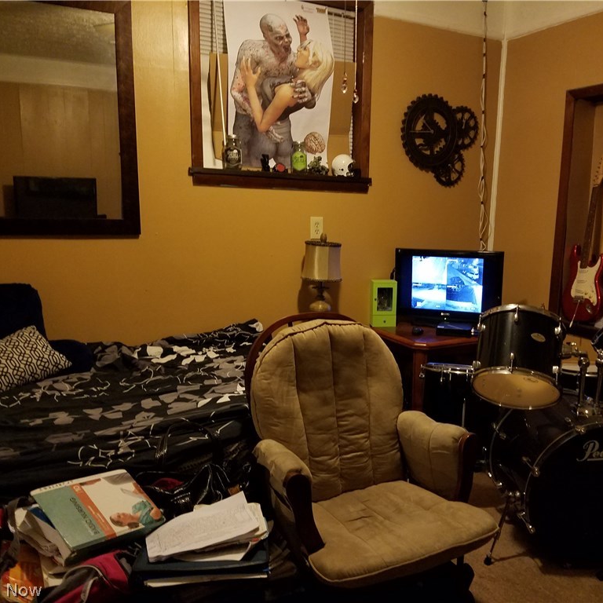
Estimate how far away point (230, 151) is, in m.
2.93
